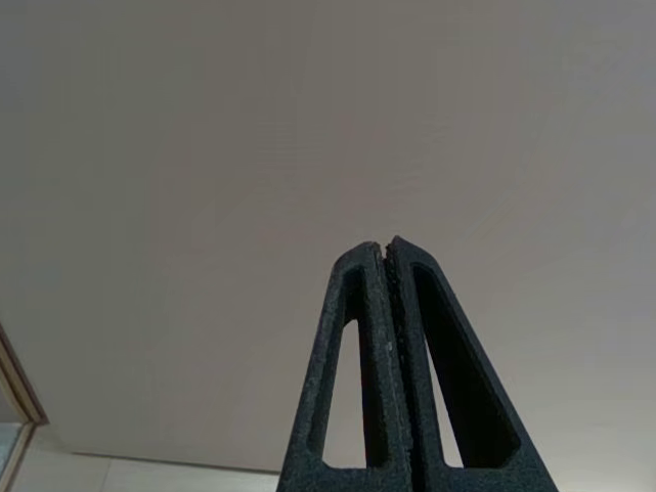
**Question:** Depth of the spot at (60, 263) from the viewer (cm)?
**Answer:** 70.9cm.

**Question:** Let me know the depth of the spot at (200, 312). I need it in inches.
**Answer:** 28.7in, roughly.

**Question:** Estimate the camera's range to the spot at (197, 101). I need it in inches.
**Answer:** 22.7in, roughly.

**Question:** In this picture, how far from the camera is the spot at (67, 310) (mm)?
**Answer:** Roughly 752mm from the viewpoint.

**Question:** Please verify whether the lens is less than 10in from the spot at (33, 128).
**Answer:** no

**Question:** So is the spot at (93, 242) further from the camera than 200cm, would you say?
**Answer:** no

